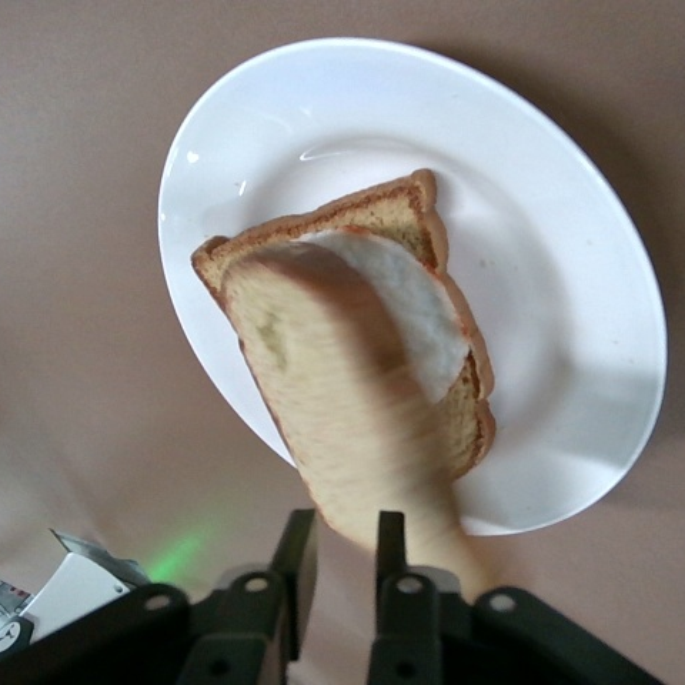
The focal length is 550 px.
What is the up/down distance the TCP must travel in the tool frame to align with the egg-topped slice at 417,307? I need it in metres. up 0.068
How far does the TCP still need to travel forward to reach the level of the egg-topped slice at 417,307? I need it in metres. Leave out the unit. 0.047
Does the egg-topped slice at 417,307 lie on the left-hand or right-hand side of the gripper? right
